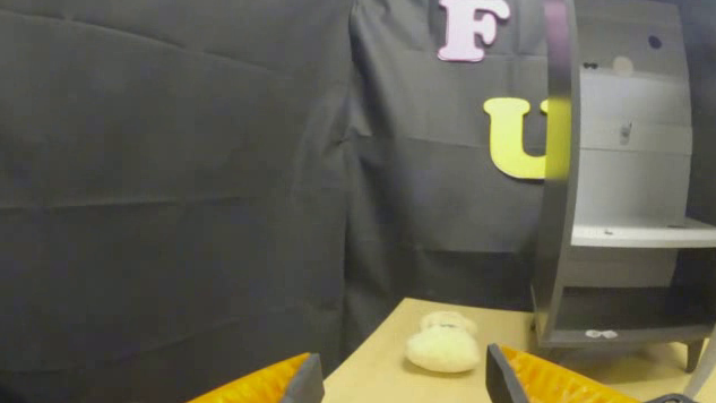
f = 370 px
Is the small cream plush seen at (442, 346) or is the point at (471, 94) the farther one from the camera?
The point at (471, 94).

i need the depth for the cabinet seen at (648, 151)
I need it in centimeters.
37.4 centimeters.

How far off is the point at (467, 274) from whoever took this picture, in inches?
27.6 inches.

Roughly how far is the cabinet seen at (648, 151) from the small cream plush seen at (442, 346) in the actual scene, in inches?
15.6 inches.

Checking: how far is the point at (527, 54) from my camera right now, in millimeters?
682 millimeters.

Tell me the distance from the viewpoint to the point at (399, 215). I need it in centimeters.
73.9 centimeters.

